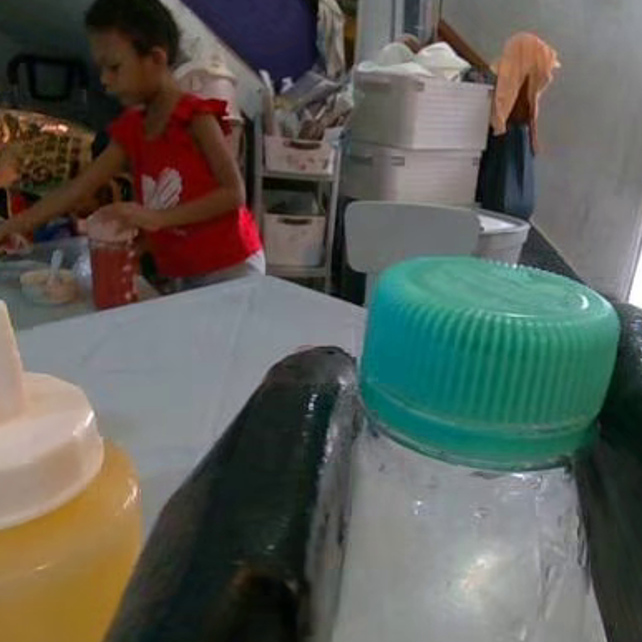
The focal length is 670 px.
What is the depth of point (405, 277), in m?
0.078
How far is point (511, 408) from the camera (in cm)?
7.0
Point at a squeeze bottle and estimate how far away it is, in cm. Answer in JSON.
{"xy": [9, 528], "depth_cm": 11.9}
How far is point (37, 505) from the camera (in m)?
0.121
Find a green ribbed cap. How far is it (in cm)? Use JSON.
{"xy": [488, 362], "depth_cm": 6.9}
